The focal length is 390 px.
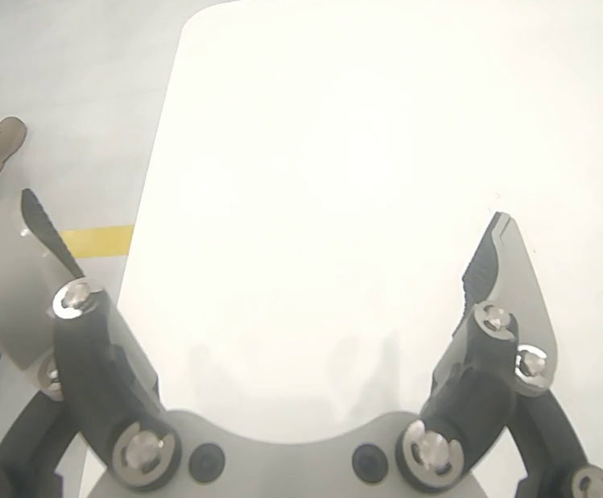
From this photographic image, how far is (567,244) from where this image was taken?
27.3 cm

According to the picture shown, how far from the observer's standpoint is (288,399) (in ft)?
0.839

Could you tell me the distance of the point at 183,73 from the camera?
17.04 inches

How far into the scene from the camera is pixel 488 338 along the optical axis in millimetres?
85

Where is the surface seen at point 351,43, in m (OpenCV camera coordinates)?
(0.057, -0.233, 0.412)

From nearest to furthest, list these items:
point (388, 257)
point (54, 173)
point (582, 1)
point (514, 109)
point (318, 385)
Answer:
point (318, 385)
point (388, 257)
point (514, 109)
point (582, 1)
point (54, 173)

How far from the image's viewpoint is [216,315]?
0.288 metres

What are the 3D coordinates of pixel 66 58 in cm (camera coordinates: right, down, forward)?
(-116.2, -92.7, 173.5)

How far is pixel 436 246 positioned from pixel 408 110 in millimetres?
144

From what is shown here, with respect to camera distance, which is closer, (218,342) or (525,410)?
(525,410)

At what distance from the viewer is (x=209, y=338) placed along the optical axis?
0.920 feet

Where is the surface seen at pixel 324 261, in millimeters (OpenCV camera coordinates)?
(17, 9, 295)

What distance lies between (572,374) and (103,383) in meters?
0.263

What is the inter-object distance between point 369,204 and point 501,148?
124 millimetres

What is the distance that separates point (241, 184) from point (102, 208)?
3.662ft

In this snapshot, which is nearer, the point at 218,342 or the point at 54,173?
the point at 218,342

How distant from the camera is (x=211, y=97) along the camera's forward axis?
405mm

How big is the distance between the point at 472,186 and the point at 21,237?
30.3cm

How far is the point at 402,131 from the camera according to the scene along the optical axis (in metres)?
0.343

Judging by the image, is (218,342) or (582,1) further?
(582,1)

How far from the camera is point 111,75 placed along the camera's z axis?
1.608 metres

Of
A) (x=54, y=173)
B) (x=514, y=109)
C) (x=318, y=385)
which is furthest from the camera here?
(x=54, y=173)

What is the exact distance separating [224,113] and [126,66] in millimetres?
1582
